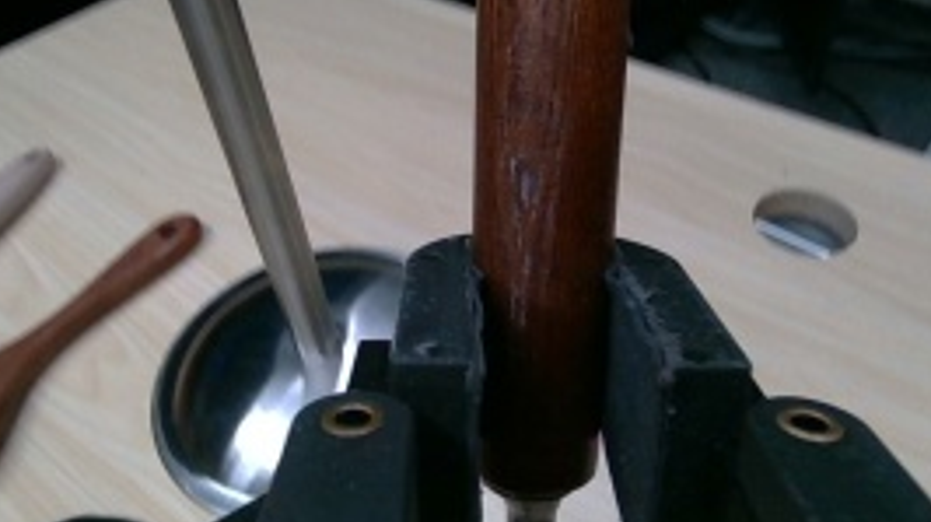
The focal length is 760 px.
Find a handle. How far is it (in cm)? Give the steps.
Location: (554, 85)
Endpoints: (472, 158), (616, 162)
Span in pixels = sqrt((616 - 472)**2 + (162 - 158)**2) = 144 px
True span ~ 1.6 cm
Distance = focal length * true span / span in pixels = 760 * 1.6 / 144 = 8.4 cm
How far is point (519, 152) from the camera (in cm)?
8.3
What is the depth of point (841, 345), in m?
0.325
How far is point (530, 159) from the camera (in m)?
0.083
